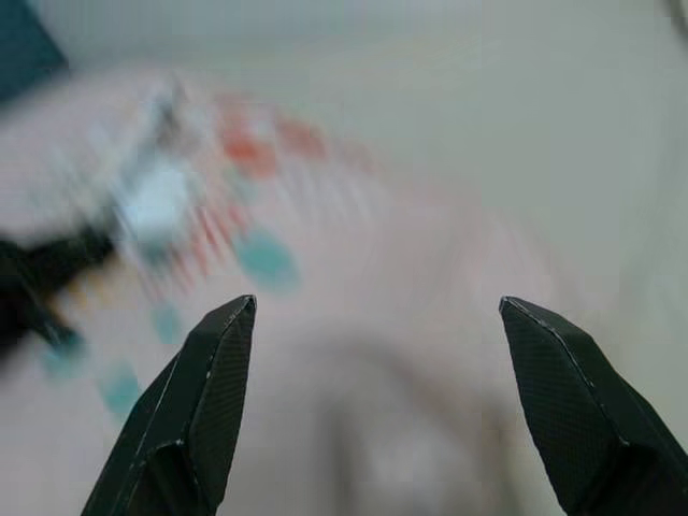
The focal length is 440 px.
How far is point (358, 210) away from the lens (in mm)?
266

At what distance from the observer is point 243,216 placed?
258 mm

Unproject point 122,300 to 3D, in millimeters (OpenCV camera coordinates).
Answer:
(-125, 27, 244)

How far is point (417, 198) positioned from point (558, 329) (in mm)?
204

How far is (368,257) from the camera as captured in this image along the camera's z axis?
24.3 cm

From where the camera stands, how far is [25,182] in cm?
39.2

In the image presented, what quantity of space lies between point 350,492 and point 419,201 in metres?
0.172

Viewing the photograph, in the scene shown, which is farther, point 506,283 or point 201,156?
point 201,156

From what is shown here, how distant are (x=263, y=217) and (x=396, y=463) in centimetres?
15.0

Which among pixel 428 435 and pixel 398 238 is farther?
pixel 398 238

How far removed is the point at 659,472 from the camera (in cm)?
6.4

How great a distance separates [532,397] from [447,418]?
128 mm

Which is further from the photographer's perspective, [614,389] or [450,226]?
[450,226]

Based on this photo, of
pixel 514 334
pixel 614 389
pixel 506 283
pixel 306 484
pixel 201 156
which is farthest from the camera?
pixel 201 156

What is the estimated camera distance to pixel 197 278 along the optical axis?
23.8cm

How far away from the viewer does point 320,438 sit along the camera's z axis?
0.668 feet

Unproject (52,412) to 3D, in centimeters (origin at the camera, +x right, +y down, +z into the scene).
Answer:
(-14.7, 8.1, 21.8)

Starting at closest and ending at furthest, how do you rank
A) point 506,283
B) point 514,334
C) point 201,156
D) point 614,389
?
point 614,389 < point 514,334 < point 506,283 < point 201,156

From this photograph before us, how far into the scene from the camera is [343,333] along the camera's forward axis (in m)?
0.216

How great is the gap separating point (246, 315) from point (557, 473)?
0.074 metres

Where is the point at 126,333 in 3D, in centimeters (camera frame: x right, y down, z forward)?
(-11.6, 4.4, 23.1)

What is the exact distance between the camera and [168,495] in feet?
0.218

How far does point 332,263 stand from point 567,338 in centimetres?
16.0
